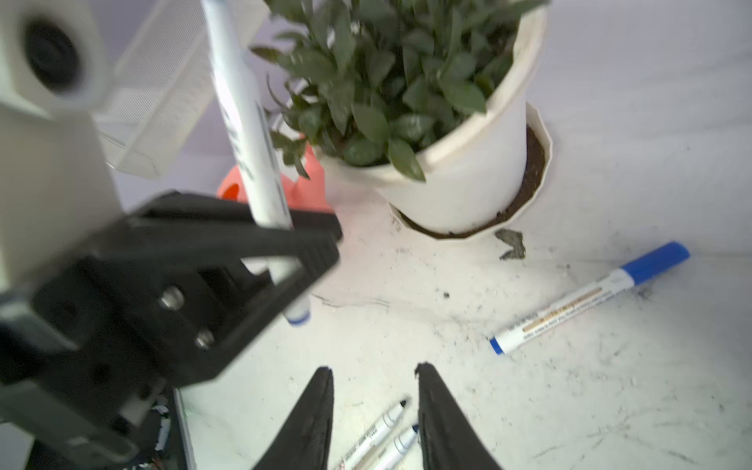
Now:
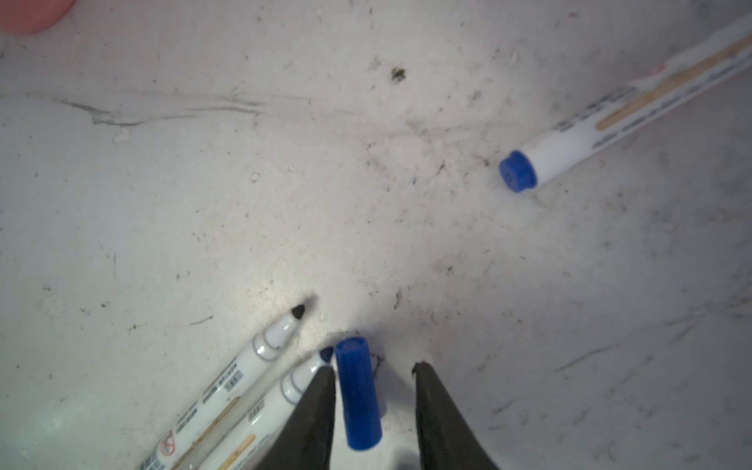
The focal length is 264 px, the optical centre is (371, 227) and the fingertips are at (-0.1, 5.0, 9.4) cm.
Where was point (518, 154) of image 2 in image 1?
[494, 338]
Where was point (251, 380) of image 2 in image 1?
[381, 436]
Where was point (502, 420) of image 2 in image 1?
out of view
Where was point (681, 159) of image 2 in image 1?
[577, 345]
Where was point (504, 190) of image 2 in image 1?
[494, 352]
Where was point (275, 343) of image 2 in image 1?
[392, 418]
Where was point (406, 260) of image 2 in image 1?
[453, 383]
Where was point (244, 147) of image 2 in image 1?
[382, 321]
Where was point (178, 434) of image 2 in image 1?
[346, 461]
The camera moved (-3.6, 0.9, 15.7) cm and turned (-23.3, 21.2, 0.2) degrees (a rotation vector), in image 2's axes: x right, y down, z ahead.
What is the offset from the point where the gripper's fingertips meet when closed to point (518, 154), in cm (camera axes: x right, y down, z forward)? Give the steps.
Match in image 1: (494, 338)
Lens distortion: small
Corrected for the turn = (494, 338) rotated by (23.3, -21.2, -0.2) degrees = (383, 219)
Shift in x = 383 - 518 = -135 px
Pixels from centre = 383 - 371 = 12 px
Depth = (focal length · move right - pixels from centre · move ahead) / shift = (264 · (-3.6) - 12 · 15.7) / (-135) = (-950.4 - 188.4) / (-135) = -1138.8 / (-135) = 8.4 cm
Right of the camera = (x - centre x) · depth / focal length = (518 - 371) · 8.4 / 264 = 4.7 cm
Down from the camera = (y - centre y) · depth / focal length = (154 - 227) · 8.4 / 264 = -2.3 cm
Offset = (right, down, depth) - fingertips = (4.7, -2.3, 8.4) - (-0.1, 5.0, 9.4) = (4.8, -7.3, -1.0) cm
Between the fingers? no
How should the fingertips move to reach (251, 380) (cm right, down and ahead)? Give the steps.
Match in image 1: (381, 436)
Lens distortion: small, but non-square pixels can throw off triangulation
Depth ≈ 10.6 cm
Right of the camera ≈ -4.8 cm
Down from the camera ≈ 5.7 cm
Offset = (right, down, depth) - fingertips = (-4.8, 5.7, 10.6) - (-0.1, 5.0, 9.4) = (-4.7, 0.7, 1.2) cm
Between the fingers? maybe
